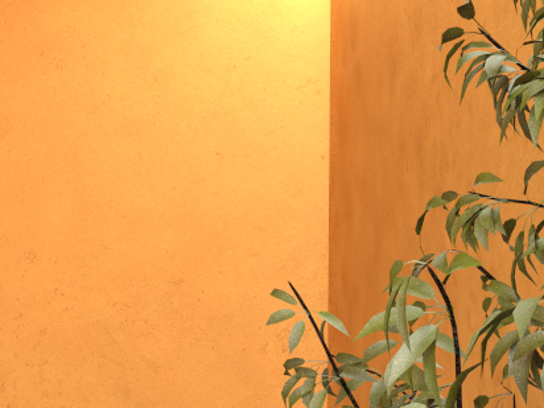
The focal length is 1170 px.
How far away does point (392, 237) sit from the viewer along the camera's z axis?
3.69 metres

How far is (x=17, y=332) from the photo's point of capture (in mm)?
4693

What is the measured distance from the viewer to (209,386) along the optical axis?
4.80 meters

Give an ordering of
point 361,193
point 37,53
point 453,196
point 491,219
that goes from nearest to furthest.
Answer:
1. point 491,219
2. point 453,196
3. point 361,193
4. point 37,53

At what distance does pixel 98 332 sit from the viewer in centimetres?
473

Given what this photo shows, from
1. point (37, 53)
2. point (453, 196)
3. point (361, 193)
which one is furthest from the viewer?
point (37, 53)

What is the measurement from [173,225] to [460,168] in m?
2.01

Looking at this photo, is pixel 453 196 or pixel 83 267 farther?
pixel 83 267

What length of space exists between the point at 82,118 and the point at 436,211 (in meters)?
1.95

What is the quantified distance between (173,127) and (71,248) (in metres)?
0.62

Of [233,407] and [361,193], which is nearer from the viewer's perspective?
[361,193]

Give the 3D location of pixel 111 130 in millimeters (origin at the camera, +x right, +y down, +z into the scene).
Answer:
(-628, -293, 4699)

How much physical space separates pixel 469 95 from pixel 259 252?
206cm

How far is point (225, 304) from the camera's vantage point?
479cm

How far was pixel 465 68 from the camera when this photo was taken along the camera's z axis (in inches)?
114

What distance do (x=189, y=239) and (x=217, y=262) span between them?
144mm

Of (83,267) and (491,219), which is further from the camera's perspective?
(83,267)

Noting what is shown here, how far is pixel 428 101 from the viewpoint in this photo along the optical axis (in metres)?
3.25

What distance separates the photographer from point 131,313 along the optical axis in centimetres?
475

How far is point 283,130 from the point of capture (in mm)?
4787

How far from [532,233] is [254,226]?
314 centimetres

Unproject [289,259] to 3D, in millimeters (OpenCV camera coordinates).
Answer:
(75, 226, 4818)

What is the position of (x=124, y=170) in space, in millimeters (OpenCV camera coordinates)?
(-577, -132, 4713)
